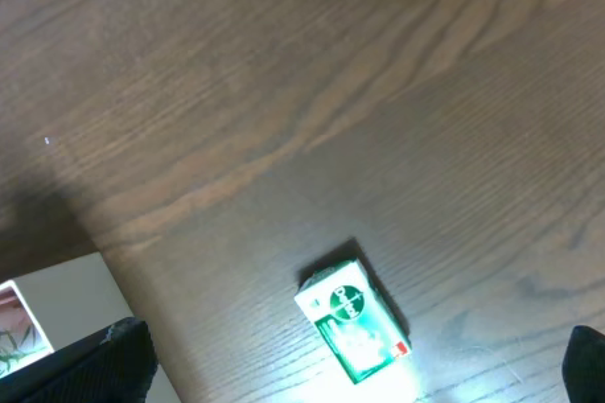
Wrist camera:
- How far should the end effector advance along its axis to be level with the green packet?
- 19.3 centimeters.
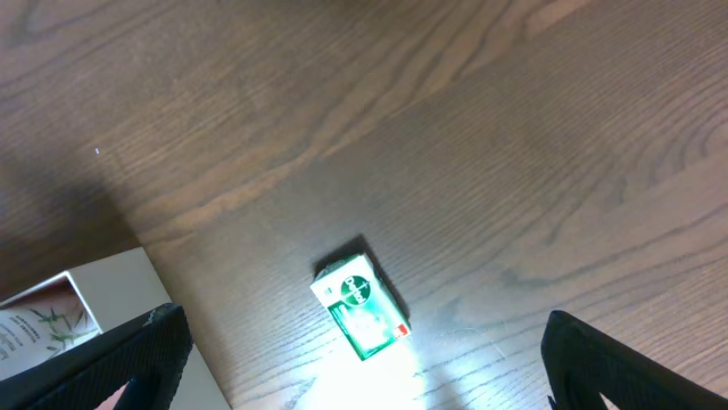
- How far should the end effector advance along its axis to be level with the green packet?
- 19.3 centimeters.
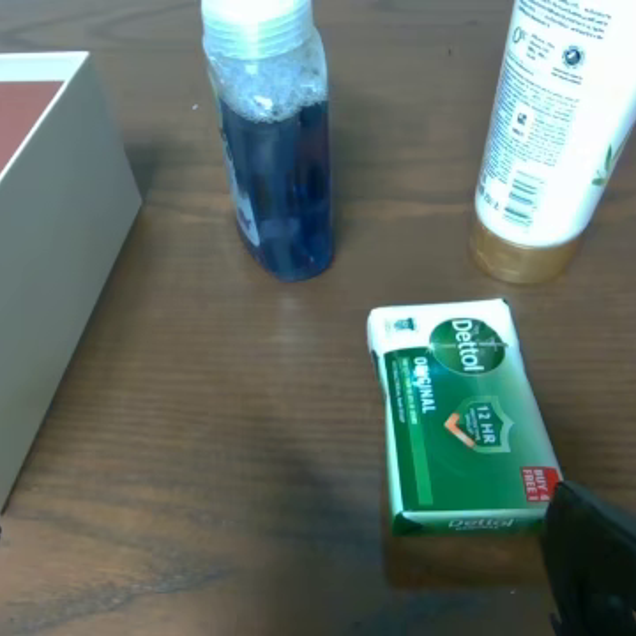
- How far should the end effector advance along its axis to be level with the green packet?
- 7.4 centimeters.
